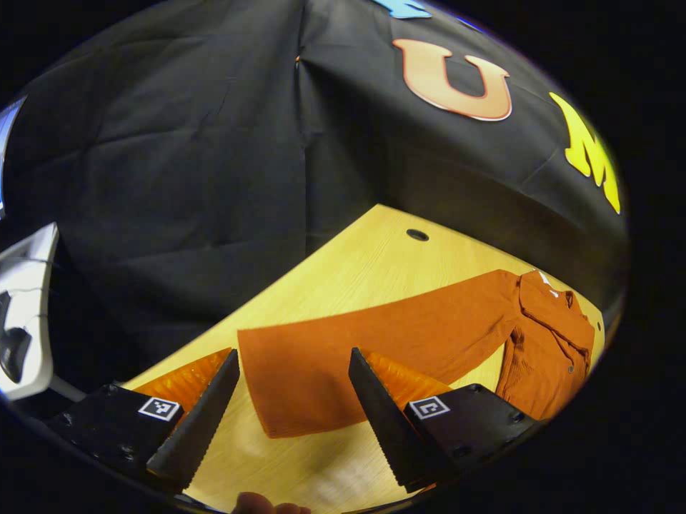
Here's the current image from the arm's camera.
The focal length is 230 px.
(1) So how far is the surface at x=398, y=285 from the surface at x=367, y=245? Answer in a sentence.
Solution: My estimate is 11.9 cm.
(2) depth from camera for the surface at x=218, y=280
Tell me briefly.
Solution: About 58.3 cm.
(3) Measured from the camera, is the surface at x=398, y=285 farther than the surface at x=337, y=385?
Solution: Yes
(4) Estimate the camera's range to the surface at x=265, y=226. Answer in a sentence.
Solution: It's 58.6 cm away.
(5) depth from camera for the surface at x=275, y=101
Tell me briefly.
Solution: Approximately 43.9 cm.
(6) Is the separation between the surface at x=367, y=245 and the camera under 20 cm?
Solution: No
